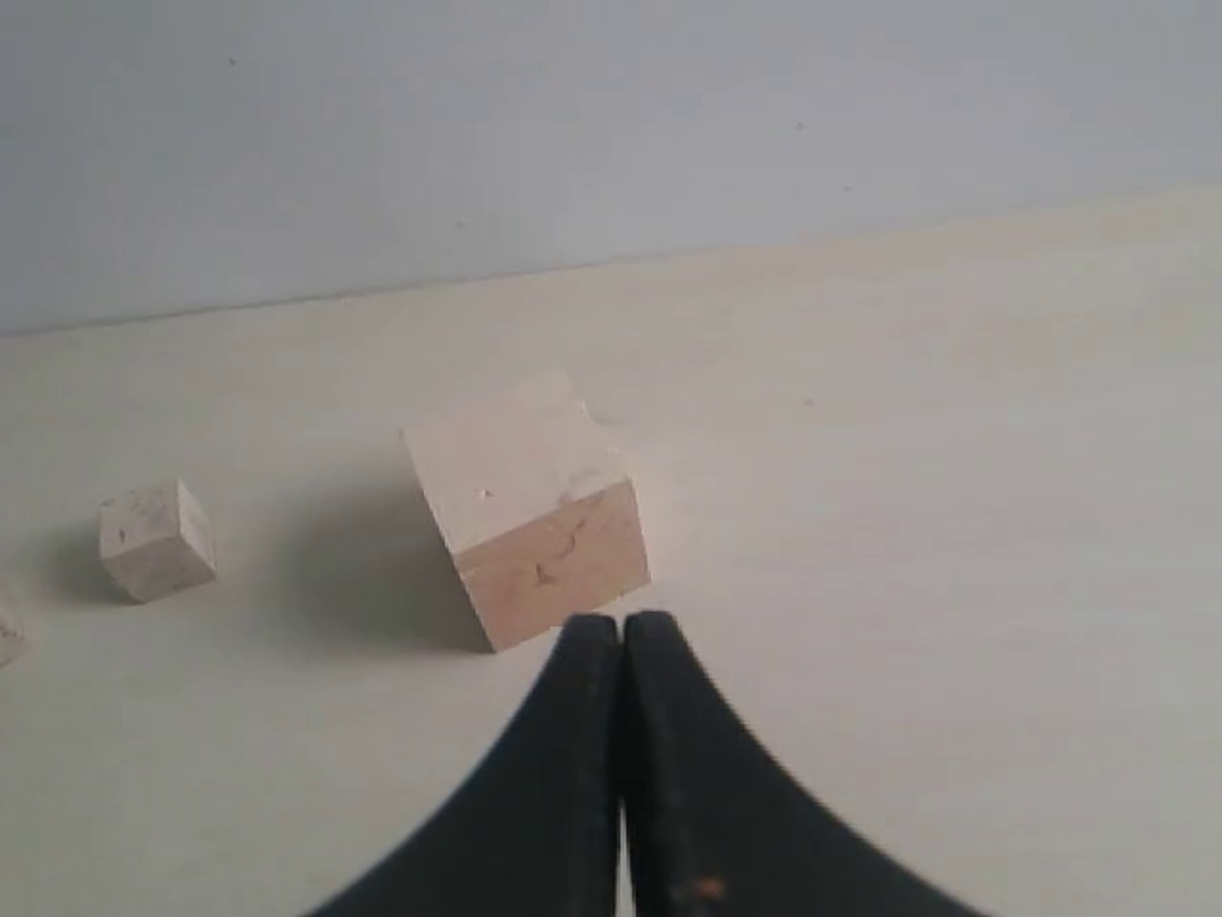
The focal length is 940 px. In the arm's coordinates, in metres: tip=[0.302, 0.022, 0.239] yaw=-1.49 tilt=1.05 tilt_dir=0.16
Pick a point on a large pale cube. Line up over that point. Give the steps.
Large pale cube: pixel (526, 505)
Spot straight below the gripper: below the image
Error right in the image ~ -0.061 m
Error up in the image ~ 0.167 m
Image right, in the arm's axes = (cos(yaw), sin(yaw)) = (cos(-1.49), sin(-1.49)) = (0.081, -0.997)
Image up, in the arm's axes = (-sin(yaw), cos(yaw)) = (0.997, 0.081)
Move = error right * image right + error up * image up = -0.061 * (0.081, -0.997) + 0.167 * (0.997, 0.081) = (0.162, 0.074) m
Target = tip + move = (0.302, 0.022) + (0.162, 0.074) = (0.464, 0.096) m
Distance to move = sqrt(0.162**2 + 0.074**2) = 0.178 m
Lined up before moving (within 0.02 m)? 0.178 >= 0.02, so no
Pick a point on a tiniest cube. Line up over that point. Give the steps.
Tiniest cube: pixel (159, 541)
Spot straight below the gripper: below the image
Error right in the image ~ -0.250 m
Error up in the image ~ 0.195 m
Image right, in the arm's axes = (cos(yaw), sin(yaw)) = (cos(-1.49), sin(-1.49)) = (0.081, -0.997)
Image up, in the arm's axes = (-sin(yaw), cos(yaw)) = (0.997, 0.081)
Move = error right * image right + error up * image up = -0.250 * (0.081, -0.997) + 0.195 * (0.997, 0.081) = (0.174, 0.265) m
Target = tip + move = (0.302, 0.022) + (0.174, 0.265) = (0.476, 0.287) m
Distance to move = sqrt(0.174**2 + 0.265**2) = 0.317 m
Lined up before moving (within 0.02 m)? 0.317 >= 0.02, so no
